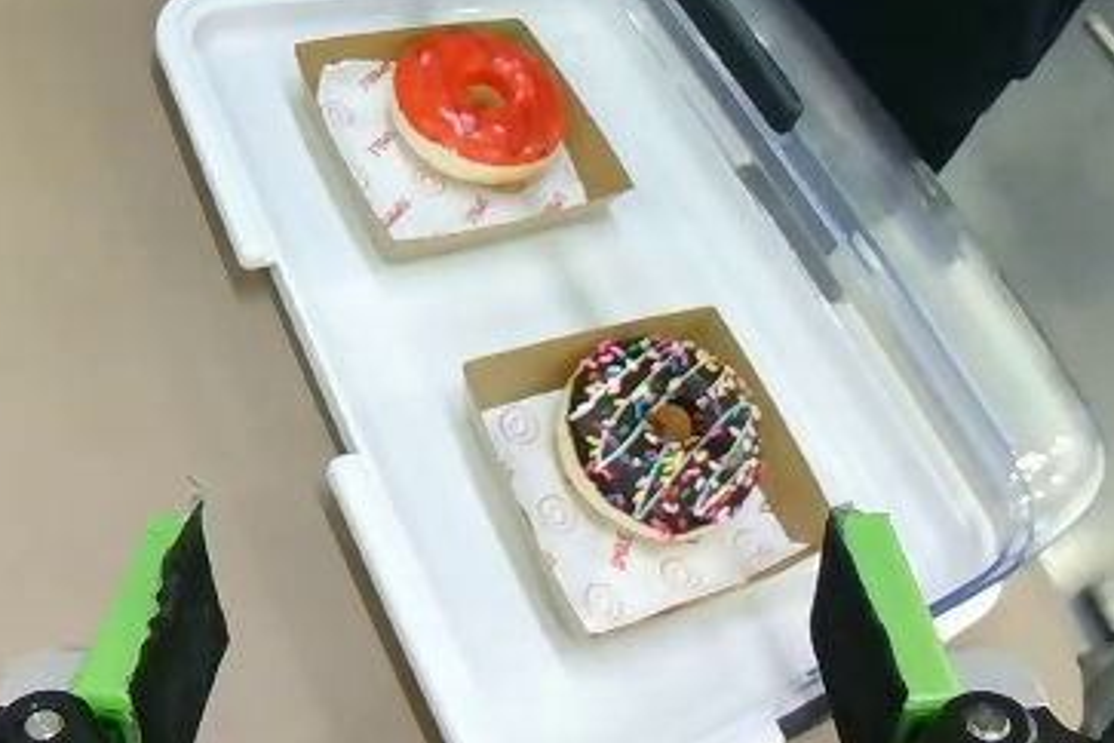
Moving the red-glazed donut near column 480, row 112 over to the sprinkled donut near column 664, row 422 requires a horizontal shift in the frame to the right.
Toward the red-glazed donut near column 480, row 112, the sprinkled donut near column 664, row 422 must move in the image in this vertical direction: up.
